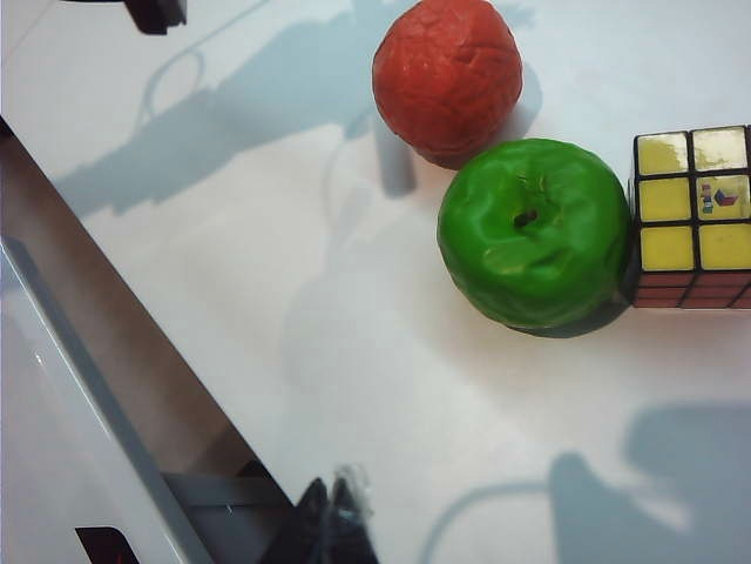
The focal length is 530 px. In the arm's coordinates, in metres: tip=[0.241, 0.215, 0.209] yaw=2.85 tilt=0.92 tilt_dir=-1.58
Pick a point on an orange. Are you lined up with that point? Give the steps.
Orange: at (448, 76)
Where the gripper would land, going straight down: (493, 473)
Error right in the image: about 0.000 m
Error up in the image: about 0.167 m
Image right, in the arm's axes = (cos(yaw), sin(yaw)) = (cos(2.85), sin(2.85)) = (-0.958, 0.287)
Image up, in the arm's axes = (-sin(yaw), cos(yaw)) = (-0.287, -0.958)
Move = error right * image right + error up * image up = 0.000 * (-0.958, 0.287) + 0.167 * (-0.287, -0.958) = (-0.048, -0.160) m
New position = tip + move = (0.241, 0.215) + (-0.048, -0.160) = (0.193, 0.055) m
Length of the move = sqrt((-0.048)^2 + (-0.160)^2) = 0.167 m
Lined up (within 0.02 m)? 0.167 >= 0.02, so no
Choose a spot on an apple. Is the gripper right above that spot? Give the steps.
Apple: at (535, 229)
Where the gripper would land, going straight down: (493, 473)
Error right in the image: about 0.032 m
Error up in the image: about 0.089 m
Image right, in the arm's axes = (cos(yaw), sin(yaw)) = (cos(2.85), sin(2.85)) = (-0.958, 0.287)
Image up, in the arm's axes = (-sin(yaw), cos(yaw)) = (-0.287, -0.958)
Move = error right * image right + error up * image up = 0.032 * (-0.958, 0.287) + 0.089 * (-0.287, -0.958) = (-0.056, -0.076) m
New position = tip + move = (0.241, 0.215) + (-0.056, -0.076) = (0.185, 0.139) m
Length of the move = sqrt((-0.056)^2 + (-0.076)^2) = 0.094 m
Lined up (within 0.02 m)? 0.094 >= 0.02, so no
